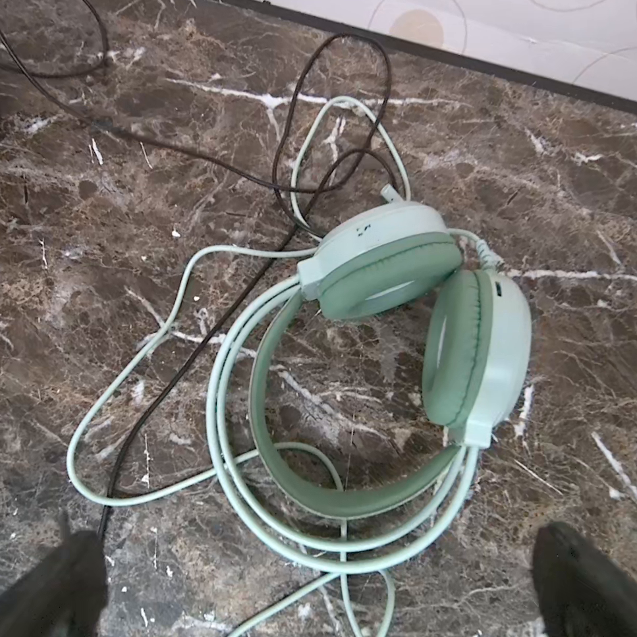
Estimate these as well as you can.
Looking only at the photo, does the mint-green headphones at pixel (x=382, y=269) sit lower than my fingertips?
no
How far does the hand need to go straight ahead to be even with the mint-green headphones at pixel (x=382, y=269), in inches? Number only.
7.3
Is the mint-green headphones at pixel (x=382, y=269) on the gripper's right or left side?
right
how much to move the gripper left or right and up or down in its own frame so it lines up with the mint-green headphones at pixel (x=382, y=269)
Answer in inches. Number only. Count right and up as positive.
(1.6, -0.8)
